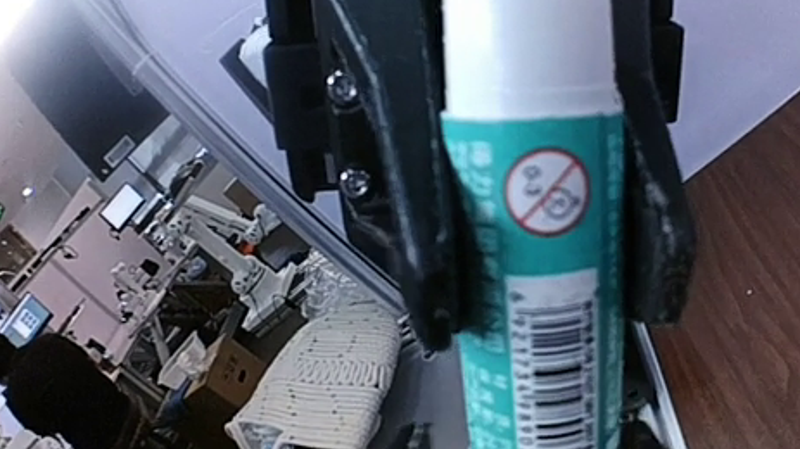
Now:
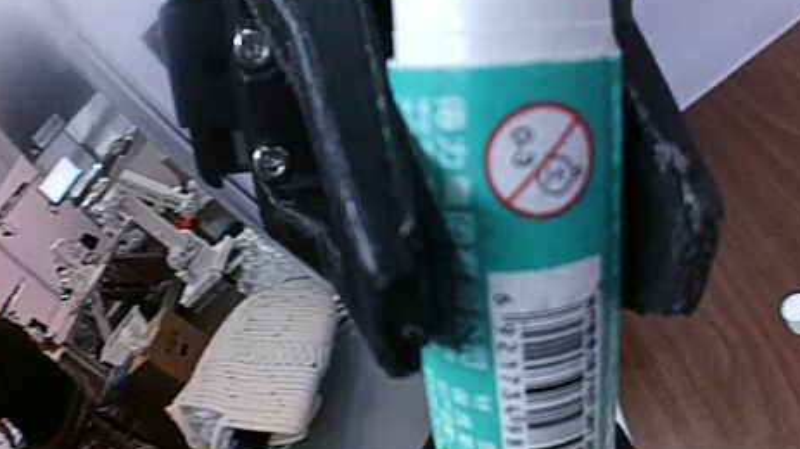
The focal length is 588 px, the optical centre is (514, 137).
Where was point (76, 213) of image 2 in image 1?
[138, 239]
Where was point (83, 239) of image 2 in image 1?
[144, 265]
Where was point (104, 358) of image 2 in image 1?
[161, 381]
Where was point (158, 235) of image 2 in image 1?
[222, 260]
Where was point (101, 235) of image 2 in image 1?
[162, 262]
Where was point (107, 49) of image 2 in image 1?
[181, 73]
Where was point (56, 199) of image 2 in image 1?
[117, 225]
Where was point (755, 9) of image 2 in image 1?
out of view
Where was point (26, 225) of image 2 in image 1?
[88, 249]
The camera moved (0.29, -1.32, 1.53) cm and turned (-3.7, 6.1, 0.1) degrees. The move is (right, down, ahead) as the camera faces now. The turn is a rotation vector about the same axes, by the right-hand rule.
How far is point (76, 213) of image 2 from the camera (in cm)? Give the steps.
Same point in image 1: (138, 239)
Lens distortion: too large to triangulate
Estimated depth ≈ 322.7 cm
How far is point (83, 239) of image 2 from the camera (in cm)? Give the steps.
Same point in image 1: (144, 265)
Lens distortion: too large to triangulate
Estimated depth ≈ 315.5 cm
